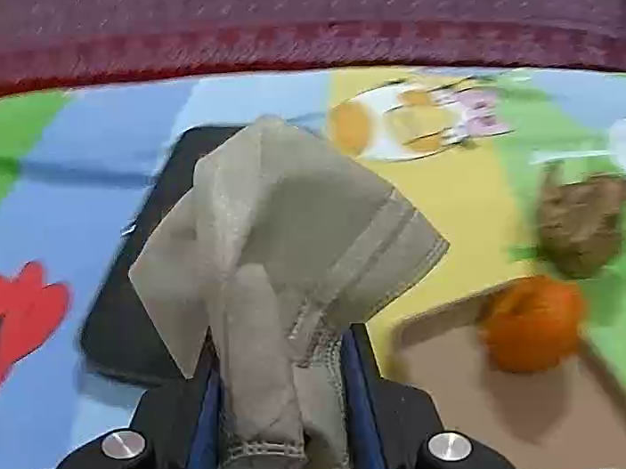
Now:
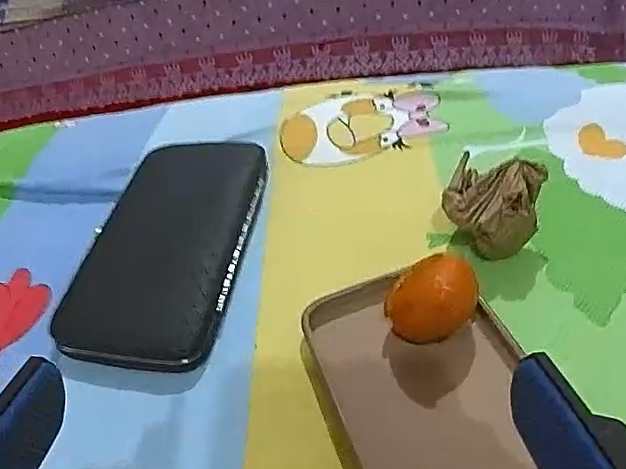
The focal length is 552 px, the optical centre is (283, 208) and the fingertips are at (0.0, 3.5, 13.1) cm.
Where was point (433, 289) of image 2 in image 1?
[547, 318]
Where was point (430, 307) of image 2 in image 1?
[543, 338]
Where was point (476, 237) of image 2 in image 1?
[566, 255]
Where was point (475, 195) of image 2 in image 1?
[571, 211]
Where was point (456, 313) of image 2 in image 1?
[565, 345]
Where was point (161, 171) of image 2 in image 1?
[203, 154]
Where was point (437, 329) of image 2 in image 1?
[544, 361]
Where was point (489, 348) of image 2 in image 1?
[588, 382]
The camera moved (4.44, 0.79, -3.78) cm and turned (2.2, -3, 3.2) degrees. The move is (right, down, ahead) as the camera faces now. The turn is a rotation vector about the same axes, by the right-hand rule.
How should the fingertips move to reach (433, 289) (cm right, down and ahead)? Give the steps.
Same point in image 1: (547, 318)
Lens distortion: too large to triangulate
Depth by eye ~ 20.4 cm
Right of the camera ~ 5.7 cm
Down from the camera ~ 3.1 cm
Offset = (right, down, depth) - fingertips = (5.7, 3.1, 20.4) - (0.0, 3.5, 13.1) = (5.7, -0.4, 7.3) cm
Would the fingertips close on that exact spot? no
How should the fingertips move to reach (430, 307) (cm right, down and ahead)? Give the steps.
Same point in image 1: (543, 338)
Lens distortion: too large to triangulate
Depth by eye ~ 20.3 cm
Right of the camera ~ 5.6 cm
Down from the camera ~ 3.8 cm
Offset = (right, down, depth) - fingertips = (5.6, 3.8, 20.3) - (0.0, 3.5, 13.1) = (5.6, 0.3, 7.2) cm
Would the fingertips close on that exact spot? no
